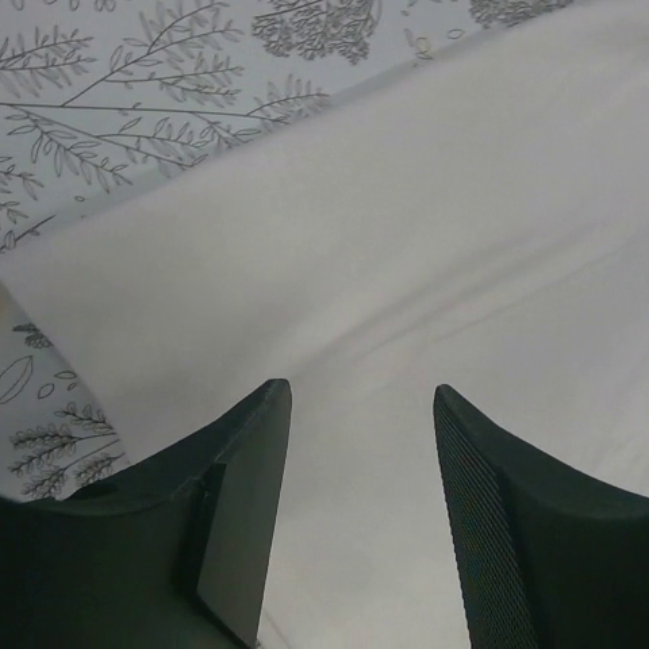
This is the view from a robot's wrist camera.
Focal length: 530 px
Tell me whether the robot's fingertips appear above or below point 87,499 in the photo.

above

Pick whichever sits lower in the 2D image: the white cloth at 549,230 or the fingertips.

the fingertips

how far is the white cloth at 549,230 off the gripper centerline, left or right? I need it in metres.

right by 0.092m

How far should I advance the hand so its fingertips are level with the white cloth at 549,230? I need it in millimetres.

121mm

